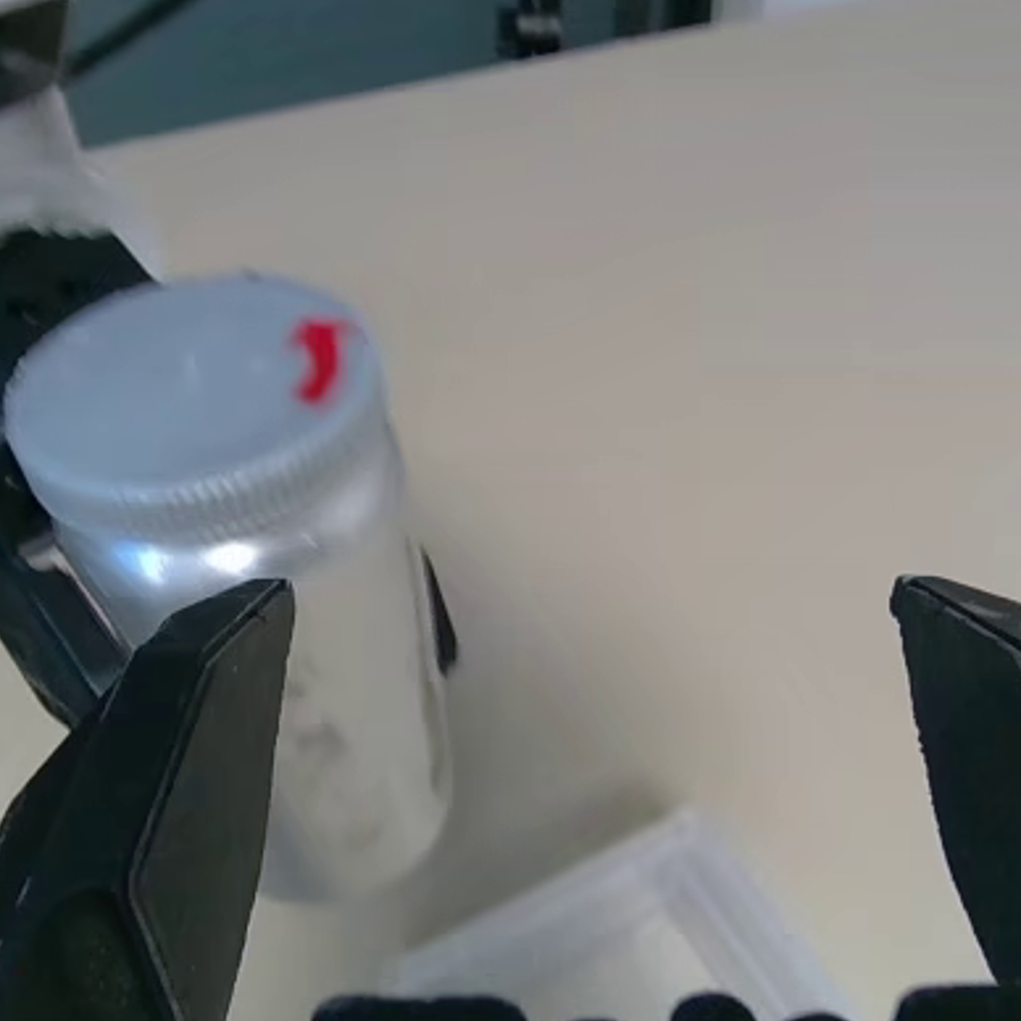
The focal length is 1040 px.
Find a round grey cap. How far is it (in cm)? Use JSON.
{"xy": [190, 411], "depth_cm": 13.7}
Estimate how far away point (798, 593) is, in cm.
40.5
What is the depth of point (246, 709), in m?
0.11
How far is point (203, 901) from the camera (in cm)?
9.0
